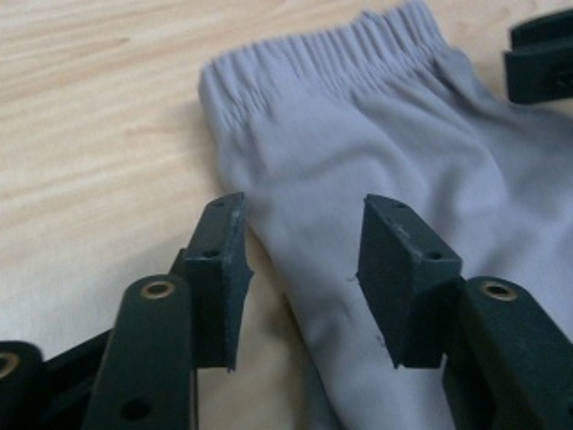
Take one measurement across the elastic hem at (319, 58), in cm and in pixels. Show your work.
True size ~ 3.1 cm
Edges: (312, 34), (328, 90)
Size in pixels = sqrt((328 - 312)**2 + (90 - 34)**2) = 58 px
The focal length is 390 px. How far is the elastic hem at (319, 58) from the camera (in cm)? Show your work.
Distance from the camera = focal length * true size / size in pixels = 390 * 3.1 / 58 = 20.8 cm
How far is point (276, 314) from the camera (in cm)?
13.1
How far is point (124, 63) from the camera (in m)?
0.187
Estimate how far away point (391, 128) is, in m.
0.190
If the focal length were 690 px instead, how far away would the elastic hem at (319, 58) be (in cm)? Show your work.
Distance from the camera = focal length * true size / size in pixels = 690 * 3.1 / 58 = 36.9 cm
